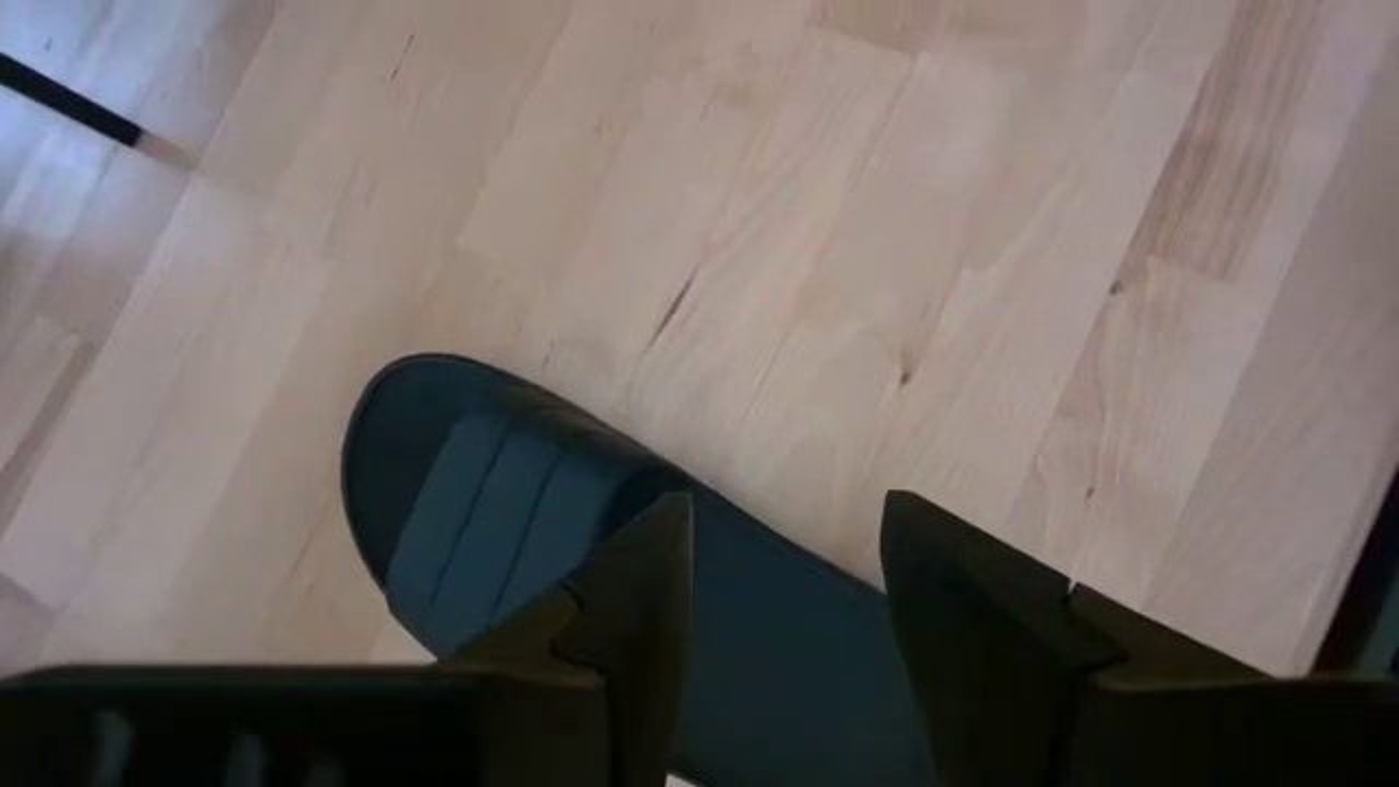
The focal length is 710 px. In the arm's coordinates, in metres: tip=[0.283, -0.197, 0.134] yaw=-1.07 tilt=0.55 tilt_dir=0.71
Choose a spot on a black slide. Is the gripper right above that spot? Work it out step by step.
Black slide: pixel (506, 503)
Going straight down, the gripper lands at: (788, 531)
Error right in the picture ≈ -0.082 m
Error up in the picture ≈ 0.008 m
Picture right, in the arm's axes = (cos(yaw), sin(yaw)) = (cos(-1.07), sin(-1.07)) = (0.480, -0.877)
Picture up, in the arm's axes = (-sin(yaw), cos(yaw)) = (0.877, 0.480)
Move = error right × picture right + error up × picture up = -0.082 × (0.480, -0.877) + 0.008 × (0.877, 0.480) = (-0.032, 0.076) m
Goal = tip + move = (0.283, -0.197) + (-0.032, 0.076) = (0.251, -0.121) m
Distance to move = √((-0.032)² + 0.076²) = 0.082 m
Lined up (within 0.02 m)? 0.082 ≥ 0.02, so no
